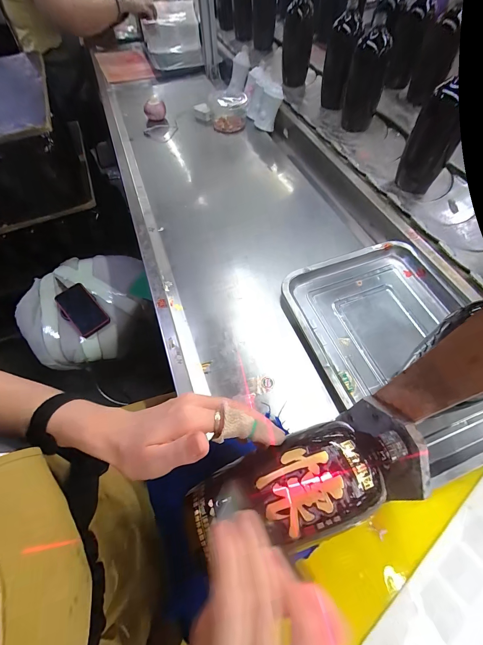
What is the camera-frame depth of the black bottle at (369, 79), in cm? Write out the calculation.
Edges: (378, 25), (354, 132)
Actual size across the view ≈ 26.7 cm
Size in the image = √((378 − 354)² + (132 − 25)²) = 110 px
Focal length ≈ 280 px
Depth = focal length × actual size ÷ size in the image = 280 × 26.7 ÷ 110 = 68.0 cm
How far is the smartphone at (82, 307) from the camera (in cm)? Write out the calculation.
Edges: (63, 289), (97, 332)
Actual size across the view ≈ 14.5 cm
Size in the image = √((97 − 63)² + (332 − 289)²) = 55 px
Depth = focal length × actual size ÷ size in the image = 280 × 14.5 ÷ 55 = 73.8 cm
